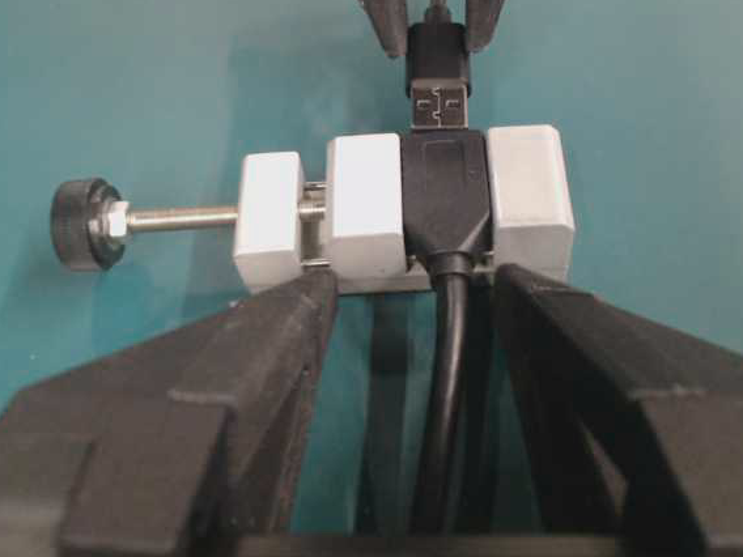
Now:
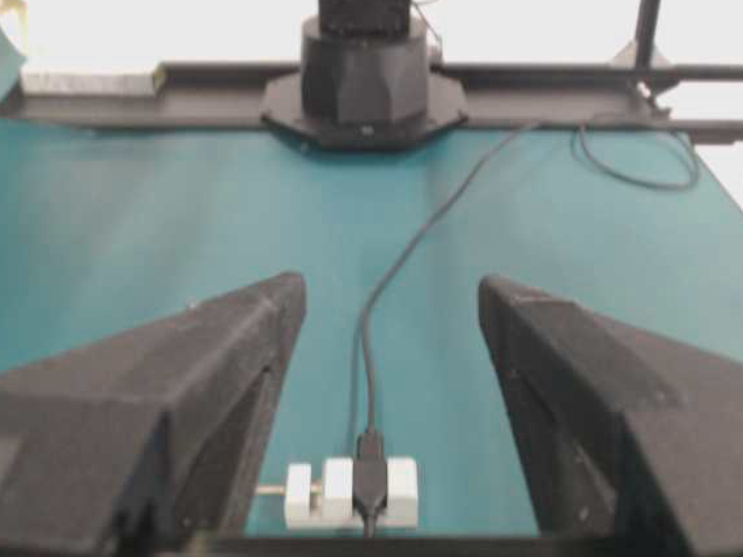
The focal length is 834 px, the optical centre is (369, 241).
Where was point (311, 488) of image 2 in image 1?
[303, 208]
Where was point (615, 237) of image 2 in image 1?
out of view
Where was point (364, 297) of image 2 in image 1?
out of view
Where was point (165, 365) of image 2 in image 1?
on the gripper
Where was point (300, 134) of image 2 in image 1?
out of view
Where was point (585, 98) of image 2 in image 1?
out of view
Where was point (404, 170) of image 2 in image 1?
out of view
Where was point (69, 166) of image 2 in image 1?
out of view
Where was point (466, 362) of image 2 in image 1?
out of view
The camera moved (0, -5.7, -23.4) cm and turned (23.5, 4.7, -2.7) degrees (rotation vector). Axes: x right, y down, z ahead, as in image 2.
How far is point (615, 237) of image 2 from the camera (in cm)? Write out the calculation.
Same point in image 1: out of view, so can't triangulate
Depth ~ 60.1 cm
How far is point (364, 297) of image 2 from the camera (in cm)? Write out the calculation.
Same point in image 1: out of view, so can't triangulate
Depth ~ 53.2 cm
